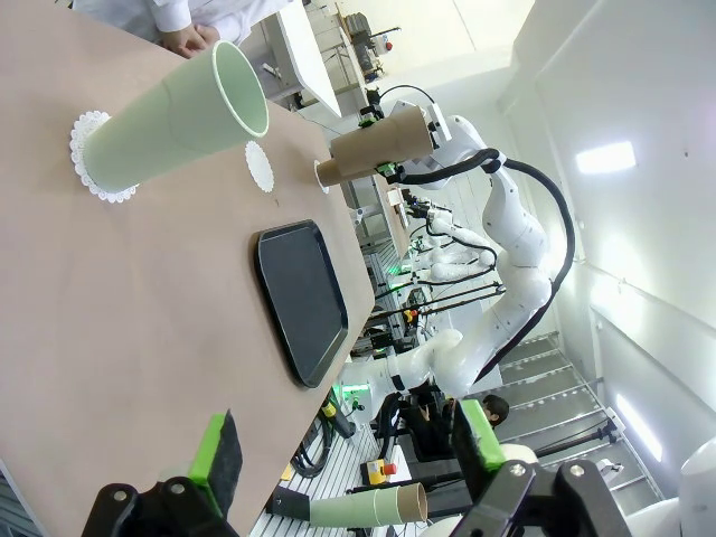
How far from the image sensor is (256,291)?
1.925 feet

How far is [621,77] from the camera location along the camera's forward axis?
86.34 inches

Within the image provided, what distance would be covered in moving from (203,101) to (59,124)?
0.474 ft

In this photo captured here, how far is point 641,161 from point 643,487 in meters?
3.014

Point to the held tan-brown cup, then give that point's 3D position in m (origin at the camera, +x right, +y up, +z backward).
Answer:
(375,149), at (0.043, 0.215, -0.662)

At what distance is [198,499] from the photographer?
8.3cm

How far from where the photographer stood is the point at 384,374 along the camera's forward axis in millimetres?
1173

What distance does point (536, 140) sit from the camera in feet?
13.423

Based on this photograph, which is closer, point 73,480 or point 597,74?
point 73,480

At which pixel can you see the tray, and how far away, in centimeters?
(300, 300), 75.0 centimeters

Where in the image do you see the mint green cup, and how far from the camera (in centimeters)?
(180, 118), 26.5 centimeters

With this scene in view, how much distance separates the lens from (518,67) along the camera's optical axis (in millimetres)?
3861

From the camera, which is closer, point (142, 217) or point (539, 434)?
point (142, 217)

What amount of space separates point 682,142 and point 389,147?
2.359 m

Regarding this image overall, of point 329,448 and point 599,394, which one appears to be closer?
point 329,448

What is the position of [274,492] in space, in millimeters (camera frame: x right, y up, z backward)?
(-145, -414, -695)

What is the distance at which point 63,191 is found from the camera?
266 millimetres

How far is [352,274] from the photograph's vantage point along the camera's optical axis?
1243mm

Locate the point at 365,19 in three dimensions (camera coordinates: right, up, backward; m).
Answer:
(0.184, 3.103, -4.229)

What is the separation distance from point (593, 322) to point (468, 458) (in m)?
4.597
